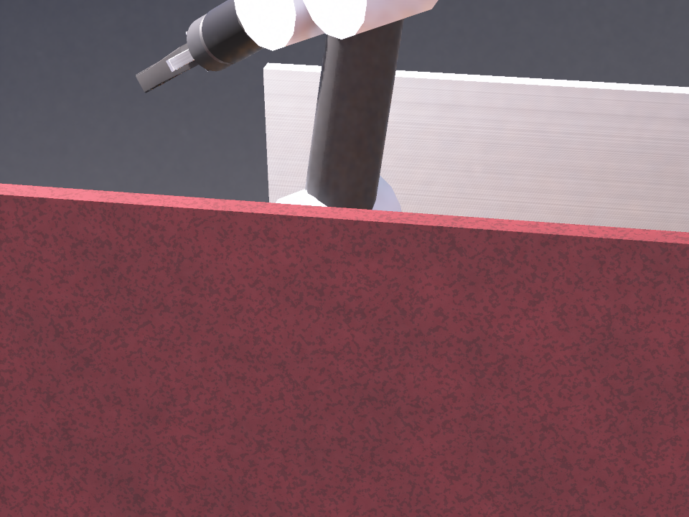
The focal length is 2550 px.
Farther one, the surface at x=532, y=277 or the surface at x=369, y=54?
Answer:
surface at x=369, y=54
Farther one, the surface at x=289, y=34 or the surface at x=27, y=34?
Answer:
surface at x=27, y=34
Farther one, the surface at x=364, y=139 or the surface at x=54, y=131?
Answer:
surface at x=54, y=131
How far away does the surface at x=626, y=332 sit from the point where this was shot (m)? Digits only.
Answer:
1.81
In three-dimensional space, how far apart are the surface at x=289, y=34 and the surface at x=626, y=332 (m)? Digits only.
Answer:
0.85
